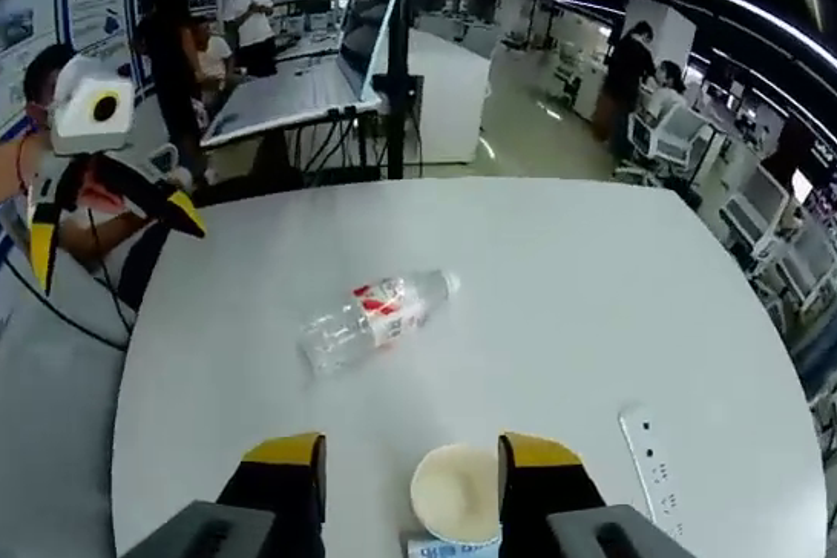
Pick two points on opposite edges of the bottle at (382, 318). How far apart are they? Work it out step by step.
Real size ≈ 5.9 cm
Edges: (364, 285), (394, 339)
Apparent size = √((394 − 364)² + (339 − 285)²) = 62 px
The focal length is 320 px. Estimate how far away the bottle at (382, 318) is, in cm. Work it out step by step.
Distance from the camera = focal length × real size / apparent size = 320 × 5.9 / 62 = 30.5 cm
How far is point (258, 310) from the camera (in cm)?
35.1
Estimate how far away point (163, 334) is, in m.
0.318
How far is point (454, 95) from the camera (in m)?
1.635
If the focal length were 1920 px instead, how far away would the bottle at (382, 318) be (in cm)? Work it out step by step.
Distance from the camera = focal length × real size / apparent size = 1920 × 5.9 / 62 = 182.7 cm
